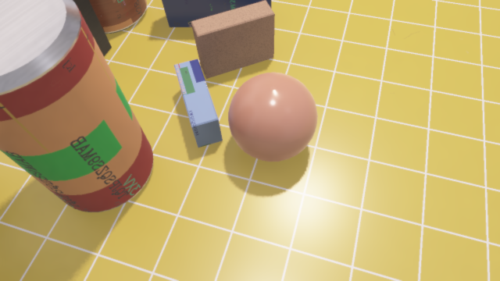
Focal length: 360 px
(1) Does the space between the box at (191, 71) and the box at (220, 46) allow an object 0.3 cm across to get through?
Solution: Yes
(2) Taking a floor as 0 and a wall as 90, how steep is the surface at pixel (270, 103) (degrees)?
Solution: 22 degrees
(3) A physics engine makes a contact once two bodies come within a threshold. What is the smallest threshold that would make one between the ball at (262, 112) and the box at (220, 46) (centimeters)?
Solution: 4.5 cm
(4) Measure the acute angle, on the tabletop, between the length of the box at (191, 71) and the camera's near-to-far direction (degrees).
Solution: 14 degrees
